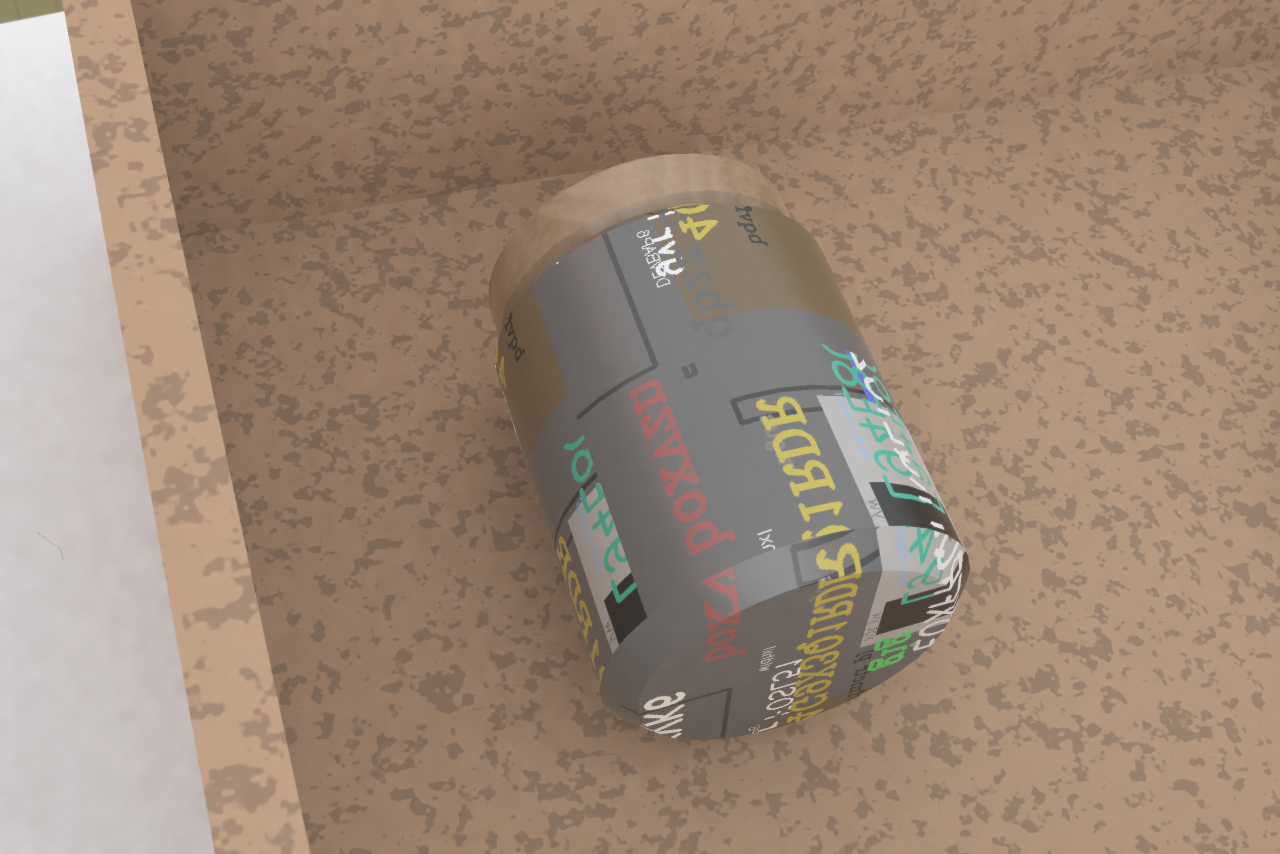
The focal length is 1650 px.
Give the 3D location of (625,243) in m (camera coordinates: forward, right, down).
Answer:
(0.340, -0.003, -0.038)

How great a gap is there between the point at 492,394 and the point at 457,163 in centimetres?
6.9

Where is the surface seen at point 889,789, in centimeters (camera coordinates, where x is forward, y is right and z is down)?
(35.9, 5.4, 7.9)

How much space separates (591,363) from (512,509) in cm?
7.0

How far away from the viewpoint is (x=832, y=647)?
0.330m

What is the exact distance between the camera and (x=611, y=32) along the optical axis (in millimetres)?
414

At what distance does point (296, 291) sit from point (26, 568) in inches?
3.81

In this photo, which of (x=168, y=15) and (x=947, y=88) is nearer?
(x=168, y=15)

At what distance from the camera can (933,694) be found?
373 millimetres

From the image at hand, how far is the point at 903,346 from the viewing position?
0.430 m

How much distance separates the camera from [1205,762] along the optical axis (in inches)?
14.59

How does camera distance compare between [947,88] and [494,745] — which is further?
[947,88]

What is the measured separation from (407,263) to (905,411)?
0.440ft

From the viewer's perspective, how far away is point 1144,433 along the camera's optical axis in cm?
42.2

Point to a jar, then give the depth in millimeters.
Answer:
[715,452], 312 millimeters

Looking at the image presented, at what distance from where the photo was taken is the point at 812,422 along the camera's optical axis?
1.037 ft

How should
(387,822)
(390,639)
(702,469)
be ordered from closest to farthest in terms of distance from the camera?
(702,469) < (387,822) < (390,639)

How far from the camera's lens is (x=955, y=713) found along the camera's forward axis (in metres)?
0.371
